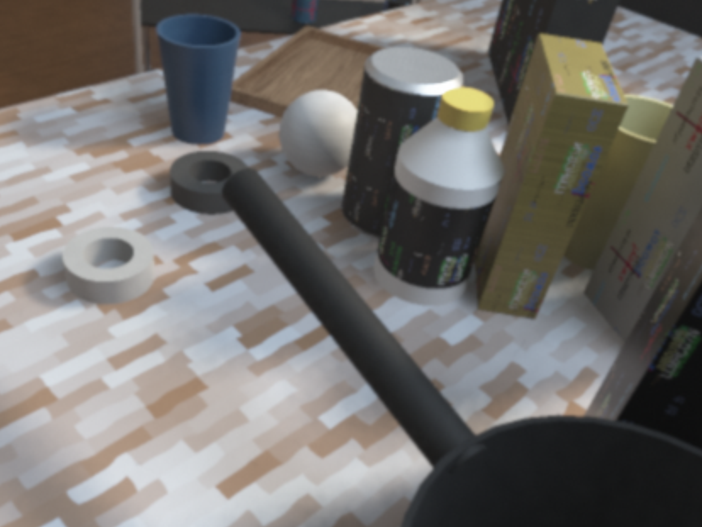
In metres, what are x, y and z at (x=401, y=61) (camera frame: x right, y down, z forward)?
(0.032, -0.133, 0.484)

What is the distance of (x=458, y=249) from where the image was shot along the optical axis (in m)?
0.46

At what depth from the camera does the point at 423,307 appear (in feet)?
1.58

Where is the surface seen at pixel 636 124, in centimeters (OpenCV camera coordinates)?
(20.1, -9.8, 52.7)

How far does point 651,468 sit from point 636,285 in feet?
0.61

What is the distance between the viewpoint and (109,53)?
2.68m

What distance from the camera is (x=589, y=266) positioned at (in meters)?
0.54

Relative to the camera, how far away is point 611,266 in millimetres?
489

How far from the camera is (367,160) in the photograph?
500mm

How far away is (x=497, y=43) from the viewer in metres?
0.80

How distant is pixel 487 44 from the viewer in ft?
2.84

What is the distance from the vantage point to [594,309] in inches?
19.96

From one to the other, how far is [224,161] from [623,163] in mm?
283

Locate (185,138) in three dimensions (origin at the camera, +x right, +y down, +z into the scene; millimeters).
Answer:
(-139, -105, 598)
